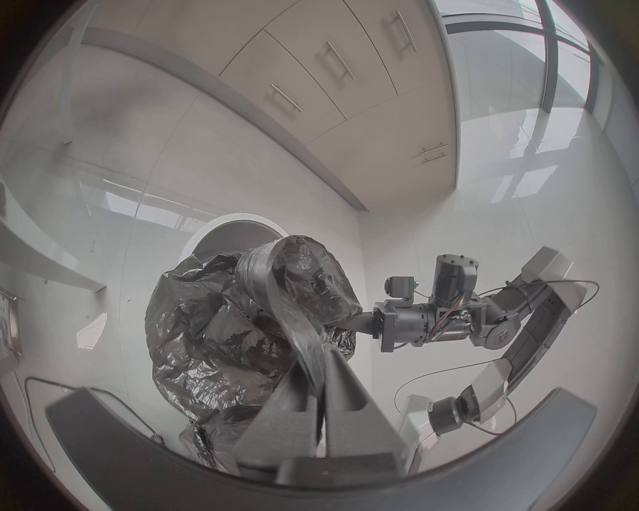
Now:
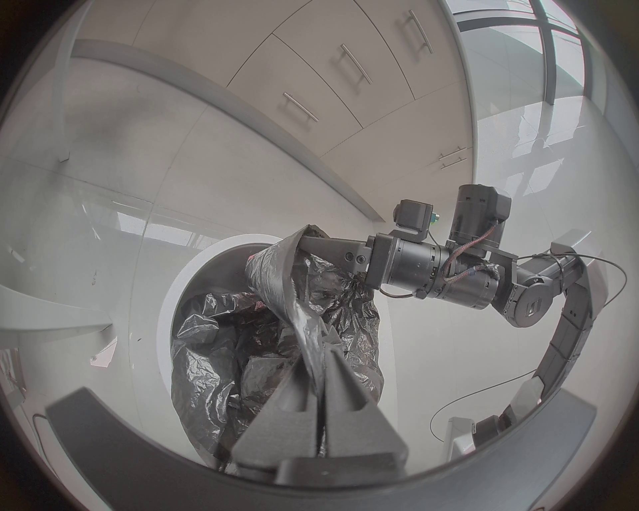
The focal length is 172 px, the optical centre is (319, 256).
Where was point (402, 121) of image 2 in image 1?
[384, 114]
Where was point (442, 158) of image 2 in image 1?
[425, 152]
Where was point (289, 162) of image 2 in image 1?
[275, 148]
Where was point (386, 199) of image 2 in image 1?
[369, 190]
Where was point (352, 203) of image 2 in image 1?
[336, 191]
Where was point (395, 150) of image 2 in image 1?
[377, 142]
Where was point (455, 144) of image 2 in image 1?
[437, 139]
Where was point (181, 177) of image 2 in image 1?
[172, 159]
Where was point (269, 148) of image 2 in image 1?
[256, 134]
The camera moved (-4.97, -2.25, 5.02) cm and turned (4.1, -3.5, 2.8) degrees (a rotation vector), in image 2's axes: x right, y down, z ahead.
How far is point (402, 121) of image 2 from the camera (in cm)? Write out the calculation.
Same point in image 1: (384, 114)
Lens distortion: too large to triangulate
Estimated depth: about 51.2 cm
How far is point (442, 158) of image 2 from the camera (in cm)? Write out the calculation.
Same point in image 1: (425, 152)
Lens distortion: too large to triangulate
Estimated depth: about 66.3 cm
